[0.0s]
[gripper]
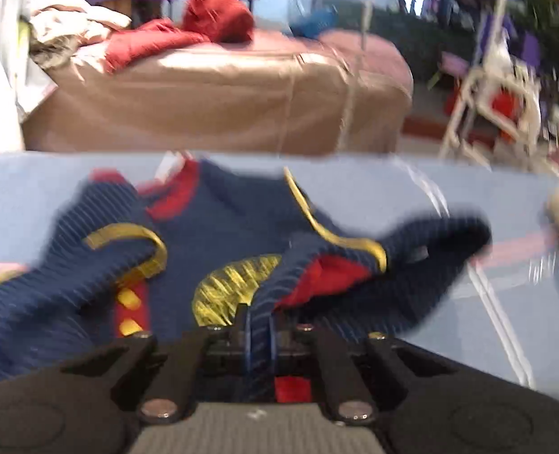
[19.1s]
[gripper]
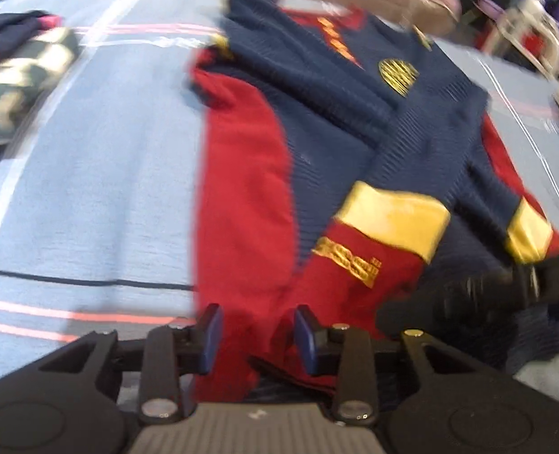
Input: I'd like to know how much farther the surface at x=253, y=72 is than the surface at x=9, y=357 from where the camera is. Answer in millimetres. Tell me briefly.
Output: Something like 157 mm.
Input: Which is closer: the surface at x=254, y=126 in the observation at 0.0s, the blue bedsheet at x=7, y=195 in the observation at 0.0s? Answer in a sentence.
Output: The blue bedsheet at x=7, y=195 in the observation at 0.0s is in front.
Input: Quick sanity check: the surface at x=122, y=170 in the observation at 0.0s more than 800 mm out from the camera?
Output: No
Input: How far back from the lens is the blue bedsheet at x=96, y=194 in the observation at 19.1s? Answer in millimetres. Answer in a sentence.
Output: That's 197 mm.
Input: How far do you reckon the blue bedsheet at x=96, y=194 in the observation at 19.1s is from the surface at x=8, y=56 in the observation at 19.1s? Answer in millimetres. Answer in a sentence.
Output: It's about 184 mm.
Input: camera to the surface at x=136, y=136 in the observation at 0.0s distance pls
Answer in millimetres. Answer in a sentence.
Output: I'd estimate 964 mm.
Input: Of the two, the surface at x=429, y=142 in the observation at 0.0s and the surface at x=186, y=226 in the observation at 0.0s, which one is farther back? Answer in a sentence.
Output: The surface at x=429, y=142 in the observation at 0.0s is farther.
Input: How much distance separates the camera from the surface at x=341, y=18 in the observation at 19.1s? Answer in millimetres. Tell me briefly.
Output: Maybe 425 mm.
